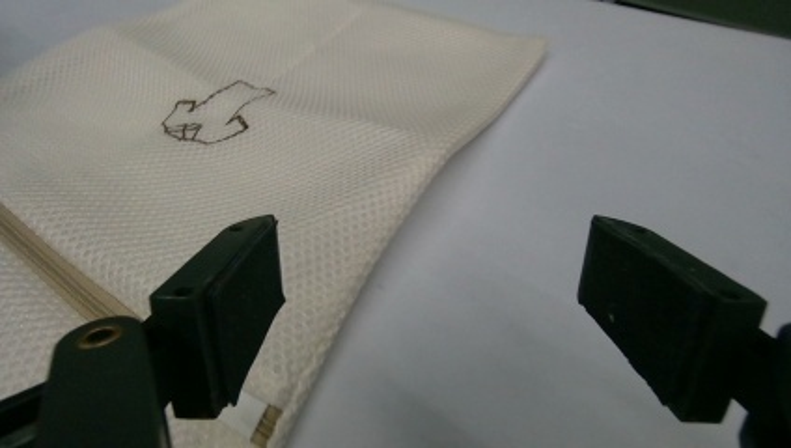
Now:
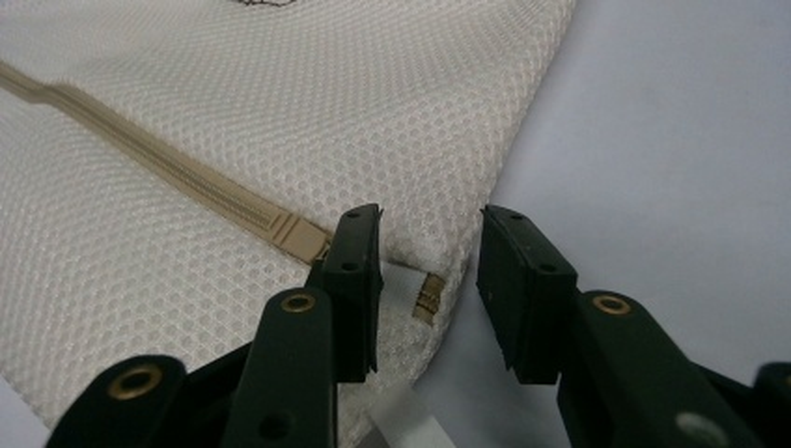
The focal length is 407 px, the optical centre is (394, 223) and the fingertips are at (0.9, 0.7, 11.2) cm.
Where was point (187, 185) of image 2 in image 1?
[272, 370]
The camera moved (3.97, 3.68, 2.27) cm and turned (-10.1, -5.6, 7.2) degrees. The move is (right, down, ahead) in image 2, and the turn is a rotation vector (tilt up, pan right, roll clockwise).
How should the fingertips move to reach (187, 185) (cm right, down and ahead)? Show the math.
Match in image 1: (272, 370)
Lens distortion: small
With the camera's turn undone = (272, 370) rotated by (10.1, 5.6, -7.2) degrees = (333, 301)
Parallax in x = 333 - 187 = 146 px
Pixels from centre = 333 - 394 = -61 px
Depth = (focal length * move right - pixels from centre * move ahead) / parallax = (407 * 3.97 - (-61) * 2.27) / 146 = (1615.79 - (-138.47)) / 146 = 1754.26 / 146 = 12.0 cm
Right of the camera = (x - centre x) * depth / focal length = (187 - 394) * 12.0 / 407 = -6.1 cm
Down from the camera = (y - centre y) * depth / focal length = (185 - 223) * 12.0 / 407 = -1.1 cm
Offset = (right, down, depth) - fingertips = (-6.1, -1.1, 12.0) - (0.9, 0.7, 11.2) = (-7.0, -1.8, 0.8) cm
Between the fingers? no
